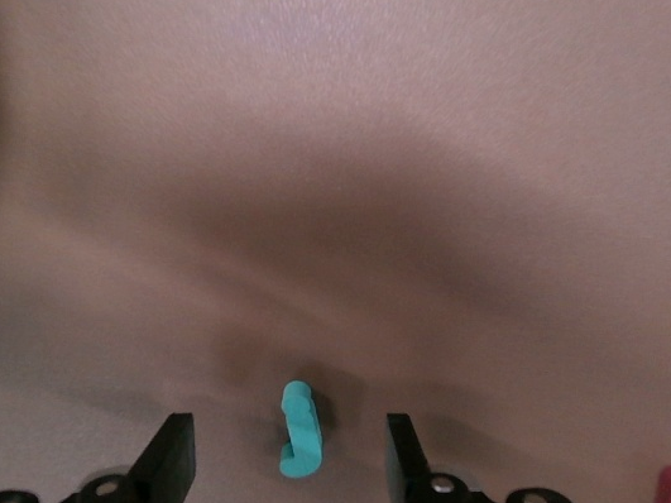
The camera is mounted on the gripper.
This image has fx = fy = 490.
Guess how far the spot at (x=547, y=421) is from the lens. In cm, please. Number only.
17.1
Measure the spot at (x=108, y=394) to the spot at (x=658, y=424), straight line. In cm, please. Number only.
19.1
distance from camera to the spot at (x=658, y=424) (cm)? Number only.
17.2
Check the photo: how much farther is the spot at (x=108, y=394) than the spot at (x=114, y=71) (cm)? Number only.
3.3
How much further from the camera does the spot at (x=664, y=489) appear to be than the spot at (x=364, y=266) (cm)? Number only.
2.4
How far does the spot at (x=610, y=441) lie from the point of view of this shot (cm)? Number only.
17.4
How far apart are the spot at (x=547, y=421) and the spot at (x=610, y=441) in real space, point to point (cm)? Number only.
2.5
